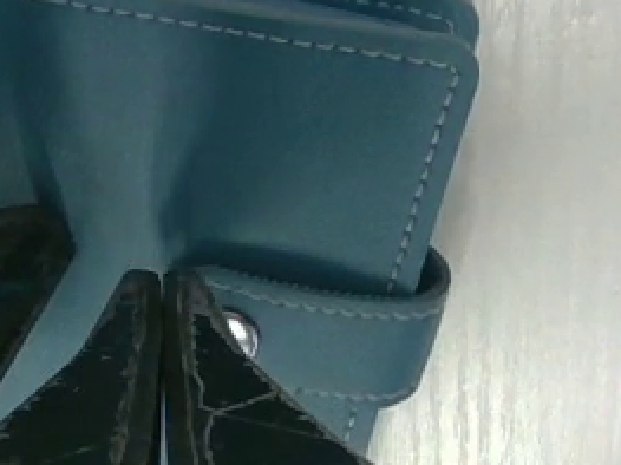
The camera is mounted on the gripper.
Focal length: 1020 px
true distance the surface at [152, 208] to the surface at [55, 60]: 2.6 centimetres.
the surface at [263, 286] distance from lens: 15.1 centimetres.
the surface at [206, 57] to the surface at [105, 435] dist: 6.5 centimetres.
